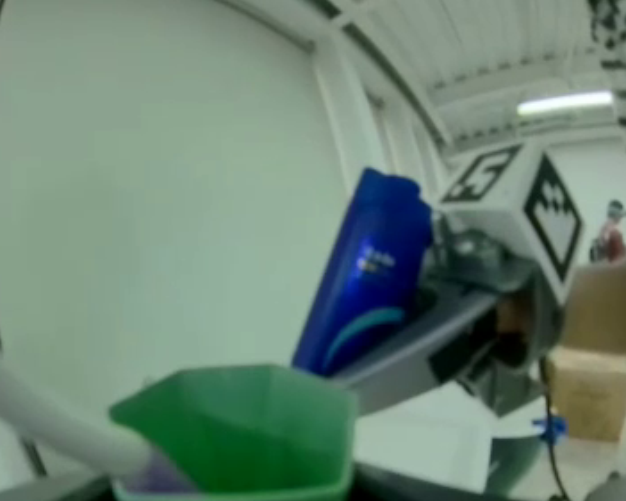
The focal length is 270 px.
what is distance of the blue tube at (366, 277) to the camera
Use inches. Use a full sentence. The blue tube at (366, 277) is at a depth of 5.4 inches.
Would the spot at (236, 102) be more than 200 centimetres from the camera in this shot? No.
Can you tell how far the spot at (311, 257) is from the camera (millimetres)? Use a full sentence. From where the picture was taken, the spot at (311, 257) is about 1150 millimetres away.
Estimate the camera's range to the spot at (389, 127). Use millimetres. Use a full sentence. The spot at (389, 127) appears at a camera distance of 2416 millimetres.
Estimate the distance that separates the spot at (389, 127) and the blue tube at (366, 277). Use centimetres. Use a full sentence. Going straight from the spot at (389, 127) to the blue tube at (366, 277) covers 259.9 centimetres.
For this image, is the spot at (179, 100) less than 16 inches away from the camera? No.
